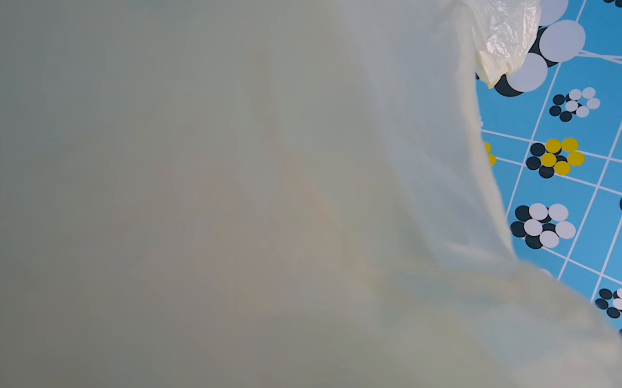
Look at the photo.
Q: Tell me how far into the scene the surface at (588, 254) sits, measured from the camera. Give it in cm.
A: 59.4cm
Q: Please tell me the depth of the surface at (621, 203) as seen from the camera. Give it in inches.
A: 21.3in
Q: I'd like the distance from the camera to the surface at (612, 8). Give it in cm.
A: 49.4cm
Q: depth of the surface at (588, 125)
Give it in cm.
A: 55.0cm
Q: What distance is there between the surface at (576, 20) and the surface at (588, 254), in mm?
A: 442mm
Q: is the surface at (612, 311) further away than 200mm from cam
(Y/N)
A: Y
